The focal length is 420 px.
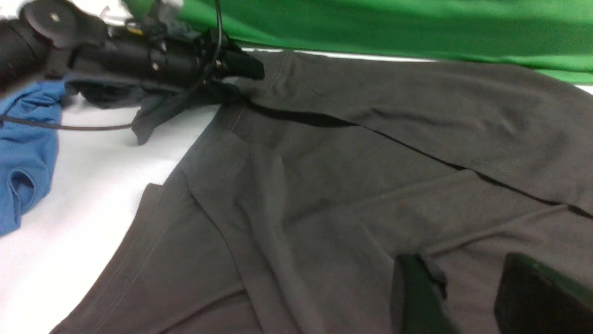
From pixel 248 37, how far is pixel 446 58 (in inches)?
11.65

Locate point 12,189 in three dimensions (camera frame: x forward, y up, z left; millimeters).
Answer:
(570, -19, 396)

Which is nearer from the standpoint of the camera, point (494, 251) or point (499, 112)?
point (494, 251)

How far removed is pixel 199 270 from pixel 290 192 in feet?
0.434

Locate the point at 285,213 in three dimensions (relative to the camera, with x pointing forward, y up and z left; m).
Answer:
(0.472, -0.044, 0.022)

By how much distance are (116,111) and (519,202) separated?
57.5 cm

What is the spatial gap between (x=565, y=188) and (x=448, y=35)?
0.747 feet

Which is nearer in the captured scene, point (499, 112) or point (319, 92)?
point (499, 112)

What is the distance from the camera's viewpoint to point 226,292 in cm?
43.3

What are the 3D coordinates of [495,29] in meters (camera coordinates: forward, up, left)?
(0.491, 0.169, -0.221)

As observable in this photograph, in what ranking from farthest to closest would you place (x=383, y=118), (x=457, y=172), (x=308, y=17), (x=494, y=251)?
1. (x=308, y=17)
2. (x=383, y=118)
3. (x=457, y=172)
4. (x=494, y=251)

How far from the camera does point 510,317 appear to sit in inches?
4.06

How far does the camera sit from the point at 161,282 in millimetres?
461

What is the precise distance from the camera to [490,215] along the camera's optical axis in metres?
0.415

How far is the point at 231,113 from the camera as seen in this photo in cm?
58.9

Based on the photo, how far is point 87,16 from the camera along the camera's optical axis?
401 millimetres

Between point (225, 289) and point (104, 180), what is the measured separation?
26.5 centimetres

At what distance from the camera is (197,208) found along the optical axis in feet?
1.667

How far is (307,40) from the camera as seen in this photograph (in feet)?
2.010

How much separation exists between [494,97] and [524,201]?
0.458 feet

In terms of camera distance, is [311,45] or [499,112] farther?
[311,45]

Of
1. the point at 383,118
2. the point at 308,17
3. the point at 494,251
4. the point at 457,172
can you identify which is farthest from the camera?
the point at 308,17

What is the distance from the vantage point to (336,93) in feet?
1.834
